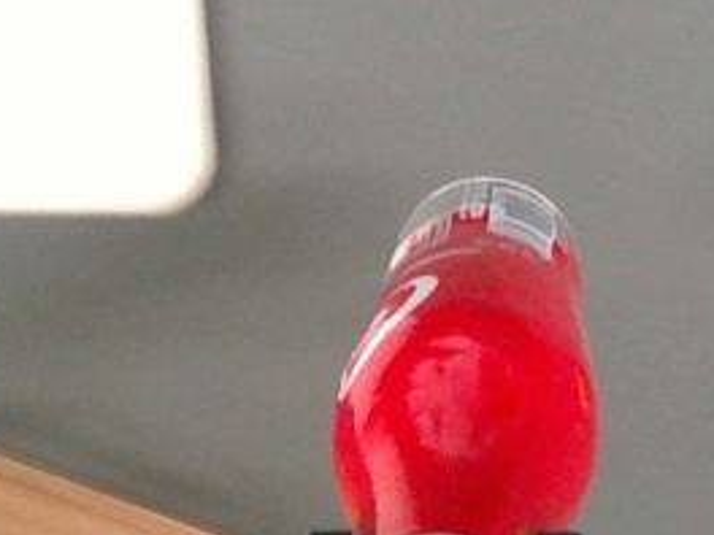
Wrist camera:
In camera coordinates, pixel <288, 206> has a depth of 0.54 metres.
Along the camera's viewing axis, the bottle at <463, 395> is 0.17 metres out.
The photo places pixel <404, 506> at a depth of 0.16 metres.
Between pixel <636, 133> and pixel <106, 493>, the more distant from the lens is pixel <106, 493>.
The distance between the lens and pixel <301, 312> is 0.56 metres.
The photo places pixel <628, 409> at a depth of 0.56 metres.
The actual distance between the bottle at <463, 395> and pixel <301, 312> is close to 0.39 metres.
